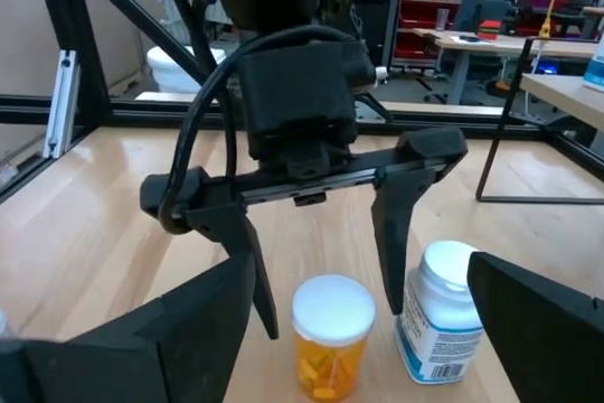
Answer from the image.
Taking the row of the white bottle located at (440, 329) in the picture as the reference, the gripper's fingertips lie above it.
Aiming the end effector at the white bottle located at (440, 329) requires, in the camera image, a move down.
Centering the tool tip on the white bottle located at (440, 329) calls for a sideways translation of 0.052 metres to the right.
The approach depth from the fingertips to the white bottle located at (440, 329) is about 0.066 metres.
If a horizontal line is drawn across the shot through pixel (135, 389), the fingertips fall above it.
